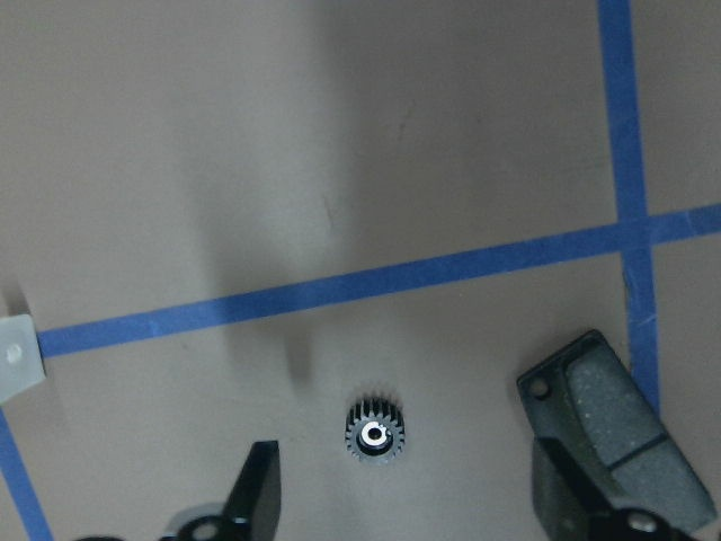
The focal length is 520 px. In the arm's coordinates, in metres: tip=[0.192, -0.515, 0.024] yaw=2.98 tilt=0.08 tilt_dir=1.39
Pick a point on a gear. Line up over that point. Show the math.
Gear: at (374, 423)
Spot straight below the gripper: (398, 419)
Offset right in the picture ≈ -0.009 m
Offset up in the picture ≈ -0.001 m
Picture right, in the arm's axes = (cos(yaw), sin(yaw)) = (cos(2.98), sin(2.98)) = (-0.987, 0.161)
Picture up, in the arm's axes = (-sin(yaw), cos(yaw)) = (-0.161, -0.987)
Move = offset right × picture right + offset up × picture up = -0.009 × (-0.987, 0.161) + (-0.001) × (-0.161, -0.987) = (0.009, 0.000) m
New position = tip + move = (0.192, -0.515) + (0.009, 0.000) = (0.201, -0.515) m
Distance to move = √(0.009² + 0.000²) = 0.009 m
Lined up already (within 0.02 m)? 0.009 < 0.02, so yes
